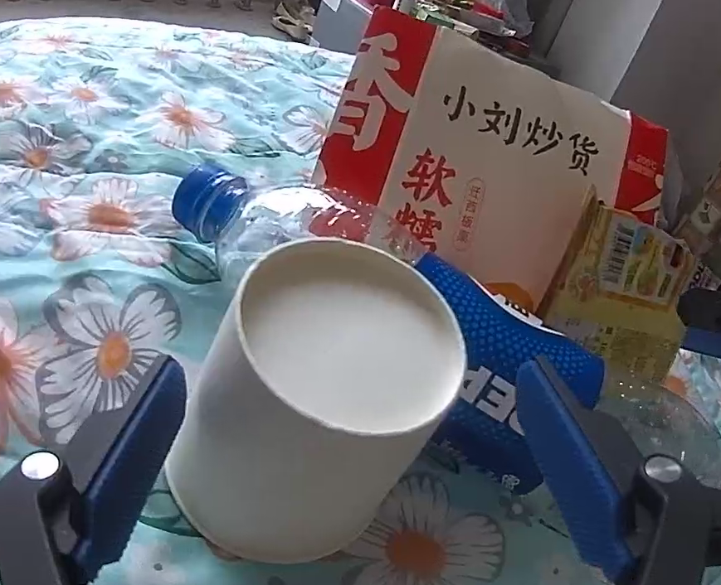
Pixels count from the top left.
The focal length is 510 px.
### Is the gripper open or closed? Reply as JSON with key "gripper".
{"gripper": "open"}

### How far is pixel [69, 363] to the blue cap seen at [212, 201] in centimeters? Roughly is fine. Digits only.
8

### Depth of the yellow snack bag seen at [619, 284] from the viewer in centimeters? Roughly is fine. Digits only.
21

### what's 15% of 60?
9

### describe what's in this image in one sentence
A gripper's two jaws are on either side of a white cup on a floral cloth, with a plastic bottle lying behind it and a paper bag with Chinese writing and a yellow package further back.

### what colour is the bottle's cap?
blue

